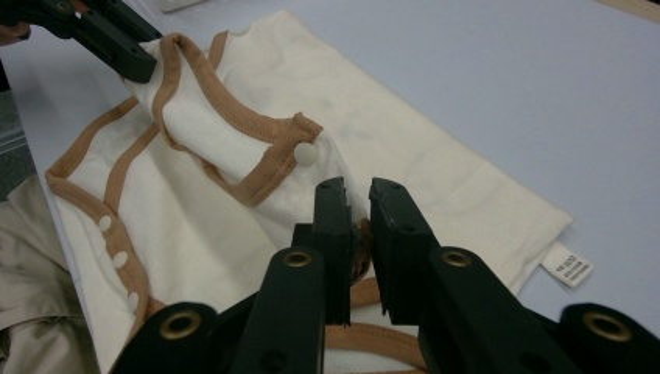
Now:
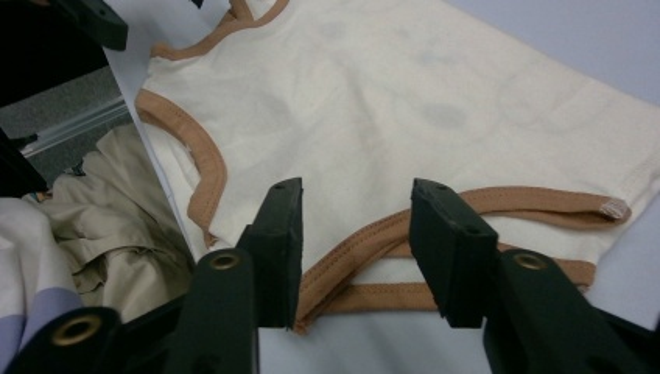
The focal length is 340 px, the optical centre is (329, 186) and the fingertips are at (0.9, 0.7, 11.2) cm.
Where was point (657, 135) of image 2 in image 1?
[531, 220]
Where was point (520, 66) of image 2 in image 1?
[427, 145]
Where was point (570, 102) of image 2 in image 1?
[466, 184]
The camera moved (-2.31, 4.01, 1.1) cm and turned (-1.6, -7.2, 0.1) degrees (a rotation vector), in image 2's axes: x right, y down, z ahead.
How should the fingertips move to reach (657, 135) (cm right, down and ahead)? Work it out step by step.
Same point in image 1: (531, 220)
Lens distortion: small
Corrected for the turn = (531, 220) rotated by (1.6, 7.2, -0.1) degrees = (593, 213)
Parallax in y = 213 - 135 = 78 px
Pixels from centre = 213 - 186 = 27 px
Depth = (focal length · move down - pixels from centre · move ahead) / parallax = (340 · 4.01 - 27 · 1.1) / 78 = (1363.4 - 29.7) / 78 = 1333.7 / 78 = 17.1 cm
Right of the camera ≈ 16.7 cm
Down from the camera ≈ -2.6 cm
Offset = (right, down, depth) - fingertips = (16.7, -2.6, 17.1) - (0.9, 0.7, 11.2) = (15.8, -3.3, 5.9) cm
Would the fingertips close on that exact spot? no
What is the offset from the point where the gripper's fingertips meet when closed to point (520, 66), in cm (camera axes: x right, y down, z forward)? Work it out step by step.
Same point in image 1: (427, 145)
Lens distortion: small
Corrected for the turn = (427, 145) rotated by (1.6, 7.2, -0.1) degrees = (476, 133)
Parallax in y = 133 - 66 = 67 px
Pixels from centre = 133 - 186 = -53 px
Depth = (focal length · move down - pixels from centre · move ahead) / parallax = (340 · 4.01 - (-53) · 1.1) / 67 = (1363.4 - (-58.3)) / 67 = 1421.7 / 67 = 21.2 cm
Right of the camera ≈ 12.1 cm
Down from the camera ≈ -7.6 cm
Offset = (right, down, depth) - fingertips = (12.1, -7.6, 21.2) - (0.9, 0.7, 11.2) = (11.2, -8.3, 10.0) cm
Would the fingertips close on that exact spot? no
